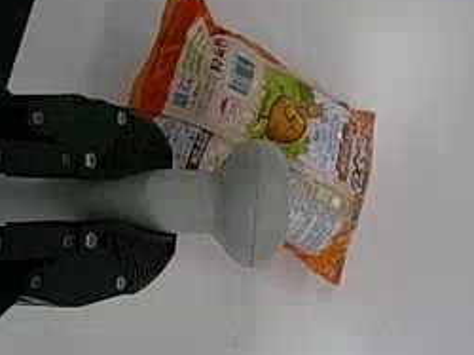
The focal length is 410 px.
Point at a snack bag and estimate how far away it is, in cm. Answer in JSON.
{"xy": [218, 92], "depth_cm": 28.4}
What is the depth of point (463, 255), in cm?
50.2
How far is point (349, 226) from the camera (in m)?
0.369
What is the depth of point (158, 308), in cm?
32.8
